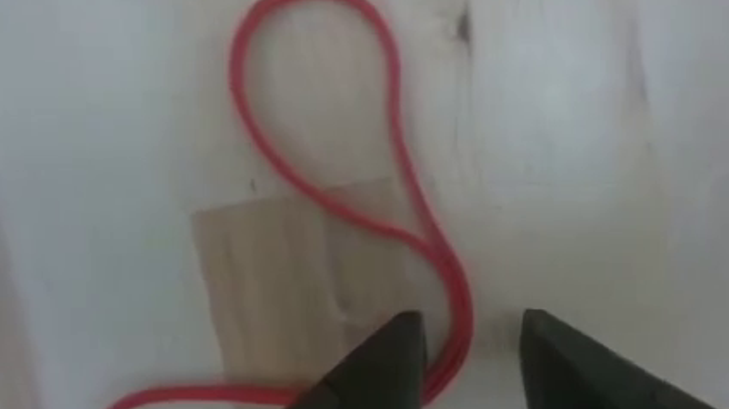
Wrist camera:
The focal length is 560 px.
distance camera to point (64, 43) = 0.09 m
distance camera to point (427, 392) = 0.09 m
distance camera to point (497, 268) = 0.09 m
